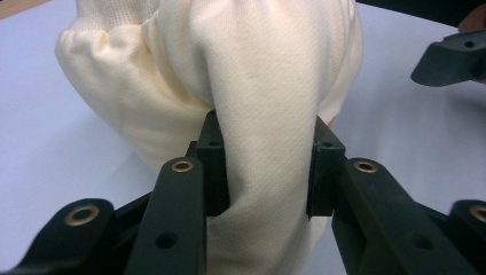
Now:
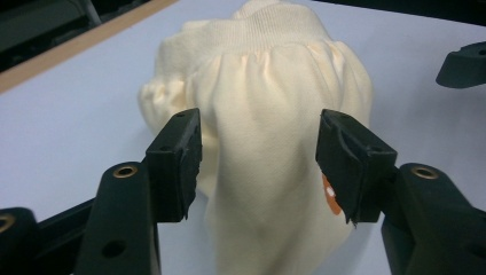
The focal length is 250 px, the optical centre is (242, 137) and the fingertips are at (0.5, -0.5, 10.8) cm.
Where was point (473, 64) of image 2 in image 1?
[457, 58]
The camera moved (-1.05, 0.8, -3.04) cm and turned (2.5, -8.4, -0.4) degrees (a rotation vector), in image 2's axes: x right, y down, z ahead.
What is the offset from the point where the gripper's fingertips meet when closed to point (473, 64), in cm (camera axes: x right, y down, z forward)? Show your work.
Same point in image 1: (457, 58)
Lens distortion: small
Without the rotation = (457, 58) rotated by (-2.5, 8.4, 0.4) degrees = (527, 60)
Parallax in x = 527 − 473 = 54 px
Pixels from centre = 527 − 242 = 285 px
Depth = (focal length × move right − pixels from centre × move ahead) ÷ parallax = (250 × (-1.05) − 285 × (-3.04)) ÷ 54 = (-262.5 − (-866.4)) ÷ 54 = 603.9 ÷ 54 = 11.2 cm
Right of the camera ≈ 10.5 cm
Down from the camera ≈ -3.3 cm
Offset = (right, down, depth) − fingertips = (10.5, -3.3, 11.2) − (0.5, -0.5, 10.8) = (10.0, -2.8, 0.4) cm
Between the fingers? no
